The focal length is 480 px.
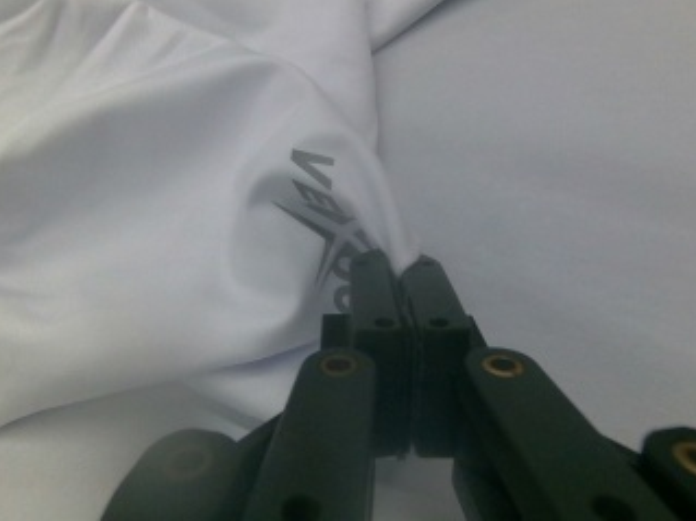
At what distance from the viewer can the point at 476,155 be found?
0.148 metres

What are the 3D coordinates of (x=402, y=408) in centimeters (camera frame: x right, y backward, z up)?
(0.9, -8.0, -2.5)

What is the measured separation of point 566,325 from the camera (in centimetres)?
11.9

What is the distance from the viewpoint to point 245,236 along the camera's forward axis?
131mm

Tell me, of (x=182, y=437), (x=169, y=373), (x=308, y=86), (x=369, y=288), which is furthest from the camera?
(x=308, y=86)

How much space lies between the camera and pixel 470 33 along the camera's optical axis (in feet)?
0.577

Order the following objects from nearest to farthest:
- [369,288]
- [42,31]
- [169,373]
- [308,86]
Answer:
1. [369,288]
2. [169,373]
3. [308,86]
4. [42,31]

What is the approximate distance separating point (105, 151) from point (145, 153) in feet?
0.047

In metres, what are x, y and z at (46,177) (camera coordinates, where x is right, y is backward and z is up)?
(-0.105, -0.165, 0.029)

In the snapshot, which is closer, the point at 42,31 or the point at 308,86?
the point at 308,86

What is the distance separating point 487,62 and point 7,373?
0.178m

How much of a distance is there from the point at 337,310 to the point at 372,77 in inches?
3.77

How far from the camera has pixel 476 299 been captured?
0.126 m

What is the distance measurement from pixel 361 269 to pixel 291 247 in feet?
0.104

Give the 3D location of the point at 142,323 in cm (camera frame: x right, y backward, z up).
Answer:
(-5.4, -12.4, -1.7)

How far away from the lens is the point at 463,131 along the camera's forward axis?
0.154 meters

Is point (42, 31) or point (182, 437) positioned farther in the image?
point (42, 31)

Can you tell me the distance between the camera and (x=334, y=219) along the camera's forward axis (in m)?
0.119

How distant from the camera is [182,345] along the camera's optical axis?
0.117 m

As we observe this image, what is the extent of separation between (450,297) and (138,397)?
9.1 cm

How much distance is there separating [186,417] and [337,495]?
83 mm

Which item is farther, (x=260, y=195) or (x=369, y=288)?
(x=260, y=195)

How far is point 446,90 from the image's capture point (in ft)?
0.536
